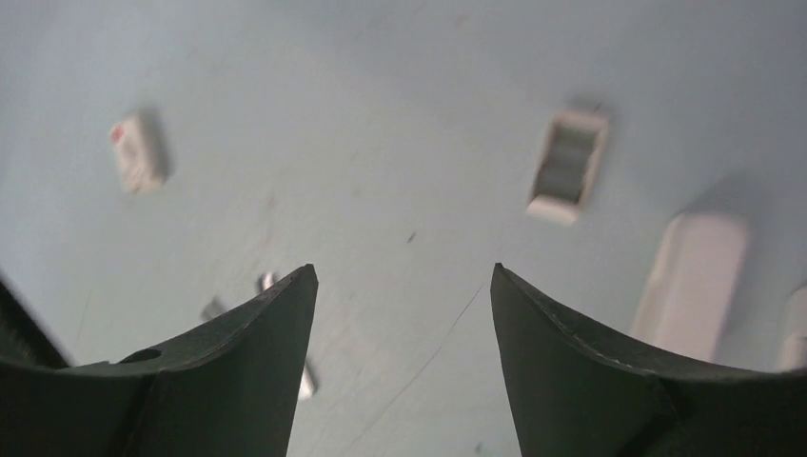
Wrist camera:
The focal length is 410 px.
How far must you still advance to be level with the small box near [579, 128] (centimeters)? -> 12.6
You're trying to reach the small box near [579, 128]. Move left or right? -> right
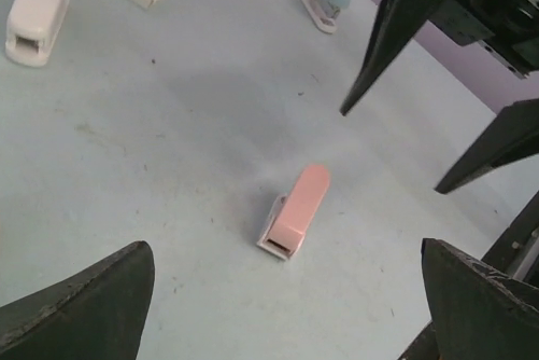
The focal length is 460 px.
How far must you still advance to be level with the small pink stapler (centimeters)? -> 11.6
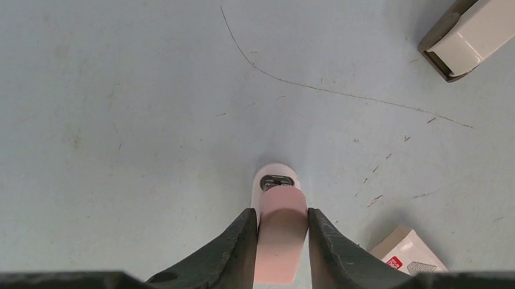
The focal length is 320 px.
How far must you still advance to be level with the white box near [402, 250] (centimeters)? -> 0.5
